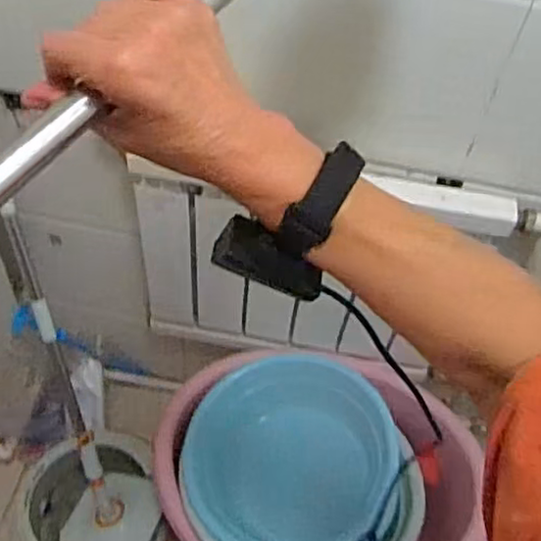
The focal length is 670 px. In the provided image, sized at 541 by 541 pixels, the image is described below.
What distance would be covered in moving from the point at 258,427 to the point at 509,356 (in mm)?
864

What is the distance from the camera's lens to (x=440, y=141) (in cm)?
98.5

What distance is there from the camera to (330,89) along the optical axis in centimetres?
96.2

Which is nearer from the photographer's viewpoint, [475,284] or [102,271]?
[475,284]

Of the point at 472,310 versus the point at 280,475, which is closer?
the point at 472,310

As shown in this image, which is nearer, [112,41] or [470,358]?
[112,41]

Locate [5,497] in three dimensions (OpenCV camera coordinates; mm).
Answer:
(-599, 513, 1497)

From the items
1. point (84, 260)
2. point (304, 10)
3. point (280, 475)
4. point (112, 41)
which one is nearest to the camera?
point (112, 41)

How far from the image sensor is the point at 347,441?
3.845ft

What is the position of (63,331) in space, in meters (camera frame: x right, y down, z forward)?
(-0.487, 0.144, 1.560)

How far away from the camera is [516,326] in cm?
38.0

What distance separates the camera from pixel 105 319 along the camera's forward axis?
1.621 m

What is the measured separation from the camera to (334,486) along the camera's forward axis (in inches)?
45.69

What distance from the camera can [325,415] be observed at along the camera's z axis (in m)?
1.189

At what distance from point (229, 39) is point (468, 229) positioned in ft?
1.450

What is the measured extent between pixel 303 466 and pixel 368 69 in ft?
2.221

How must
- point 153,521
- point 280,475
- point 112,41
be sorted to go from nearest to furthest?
point 112,41 → point 280,475 → point 153,521

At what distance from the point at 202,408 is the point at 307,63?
2.057ft

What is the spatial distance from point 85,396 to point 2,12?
0.901 meters

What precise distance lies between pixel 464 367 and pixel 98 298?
4.310ft

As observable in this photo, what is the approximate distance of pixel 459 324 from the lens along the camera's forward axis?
0.384 m

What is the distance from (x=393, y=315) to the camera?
39.3 centimetres

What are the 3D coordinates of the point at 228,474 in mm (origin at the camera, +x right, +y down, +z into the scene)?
(-74, 363, 1181)
